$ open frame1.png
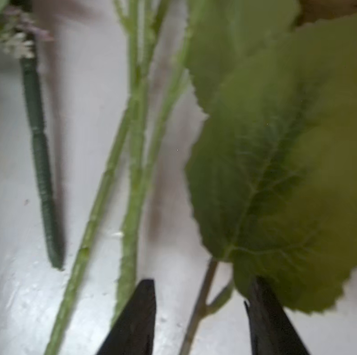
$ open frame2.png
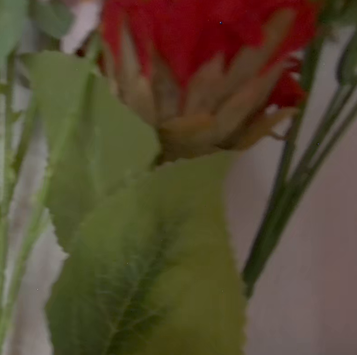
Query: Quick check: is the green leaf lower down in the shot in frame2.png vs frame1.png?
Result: yes
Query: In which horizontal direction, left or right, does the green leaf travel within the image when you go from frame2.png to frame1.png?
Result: right
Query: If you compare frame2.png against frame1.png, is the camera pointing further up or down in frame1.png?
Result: down
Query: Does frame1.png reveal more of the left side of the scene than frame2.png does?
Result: yes
